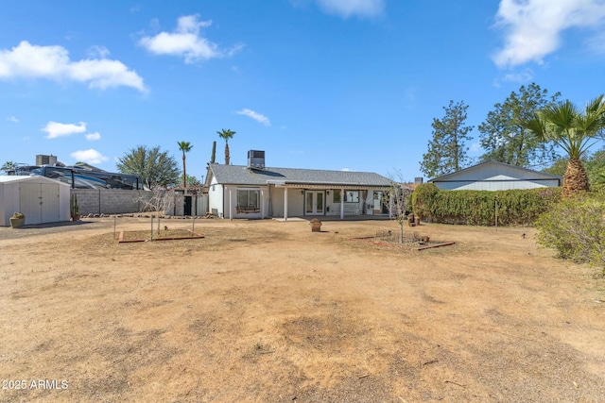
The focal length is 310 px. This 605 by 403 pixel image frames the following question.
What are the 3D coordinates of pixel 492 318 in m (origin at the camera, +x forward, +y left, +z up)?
(4.28, -2.61, -1.61)

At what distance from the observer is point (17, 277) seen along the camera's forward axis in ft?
19.8

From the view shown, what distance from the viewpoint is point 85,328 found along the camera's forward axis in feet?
12.5

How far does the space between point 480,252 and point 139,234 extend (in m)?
12.2

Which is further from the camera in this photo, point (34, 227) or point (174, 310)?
point (34, 227)

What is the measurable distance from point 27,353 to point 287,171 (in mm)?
24026

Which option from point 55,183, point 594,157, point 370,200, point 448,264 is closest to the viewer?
point 448,264

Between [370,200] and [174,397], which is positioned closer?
[174,397]

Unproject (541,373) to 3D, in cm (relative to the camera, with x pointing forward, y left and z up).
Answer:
(291, -223, -160)

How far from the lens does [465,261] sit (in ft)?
26.6

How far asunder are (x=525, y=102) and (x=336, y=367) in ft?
123

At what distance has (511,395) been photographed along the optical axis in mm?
2582

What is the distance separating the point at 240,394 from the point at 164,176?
40.9 meters

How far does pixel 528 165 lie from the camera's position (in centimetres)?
3144

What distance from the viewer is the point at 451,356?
3215 millimetres

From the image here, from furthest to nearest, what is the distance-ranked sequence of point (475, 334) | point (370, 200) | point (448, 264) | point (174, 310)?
point (370, 200) > point (448, 264) > point (174, 310) > point (475, 334)

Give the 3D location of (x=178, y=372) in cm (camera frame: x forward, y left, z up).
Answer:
(289, 115, -158)

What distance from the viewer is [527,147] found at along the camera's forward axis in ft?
102

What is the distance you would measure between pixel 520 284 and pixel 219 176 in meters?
18.9

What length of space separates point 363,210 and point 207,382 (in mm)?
24655

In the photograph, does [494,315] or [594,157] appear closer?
[494,315]

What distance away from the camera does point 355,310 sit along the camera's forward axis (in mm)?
4508

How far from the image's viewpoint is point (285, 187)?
20.4m
